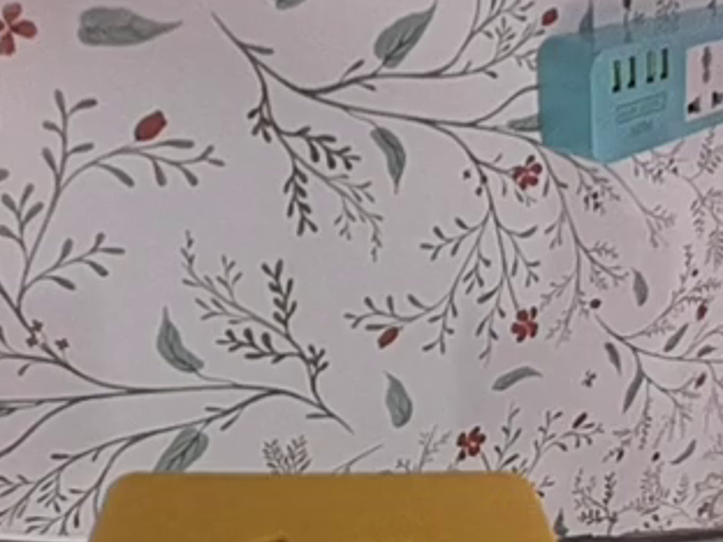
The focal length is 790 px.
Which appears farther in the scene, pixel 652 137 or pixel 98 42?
pixel 652 137

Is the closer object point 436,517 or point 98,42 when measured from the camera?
point 436,517

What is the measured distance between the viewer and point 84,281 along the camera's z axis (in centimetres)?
24.3

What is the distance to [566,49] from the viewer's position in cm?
30.5

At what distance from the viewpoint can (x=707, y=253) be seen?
16.89 inches

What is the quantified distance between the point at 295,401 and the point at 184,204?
0.095 meters

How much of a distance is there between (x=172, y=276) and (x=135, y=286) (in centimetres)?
1.3

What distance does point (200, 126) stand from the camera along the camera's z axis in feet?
0.810

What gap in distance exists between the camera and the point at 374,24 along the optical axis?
0.268 metres

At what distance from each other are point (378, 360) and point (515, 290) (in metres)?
0.074

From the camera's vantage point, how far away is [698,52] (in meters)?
0.337

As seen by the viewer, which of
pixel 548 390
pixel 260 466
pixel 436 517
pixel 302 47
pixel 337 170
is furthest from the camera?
pixel 548 390

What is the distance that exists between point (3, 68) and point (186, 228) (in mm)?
81

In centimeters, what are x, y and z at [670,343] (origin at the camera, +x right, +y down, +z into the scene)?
(18.2, 4.0, 44.1)

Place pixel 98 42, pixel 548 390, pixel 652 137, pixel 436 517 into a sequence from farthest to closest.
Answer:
1. pixel 548 390
2. pixel 652 137
3. pixel 98 42
4. pixel 436 517

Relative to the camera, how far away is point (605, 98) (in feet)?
1.011

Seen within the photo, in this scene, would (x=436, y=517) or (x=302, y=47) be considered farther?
(x=302, y=47)

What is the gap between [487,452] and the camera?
38.1 cm

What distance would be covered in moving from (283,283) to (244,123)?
6.1cm

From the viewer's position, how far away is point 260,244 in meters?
0.273

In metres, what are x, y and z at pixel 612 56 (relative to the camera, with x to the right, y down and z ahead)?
(0.101, -0.088, 0.302)

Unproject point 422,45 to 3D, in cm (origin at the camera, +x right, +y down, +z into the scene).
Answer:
(2.3, -8.3, 28.1)

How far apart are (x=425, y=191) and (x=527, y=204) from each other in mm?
57
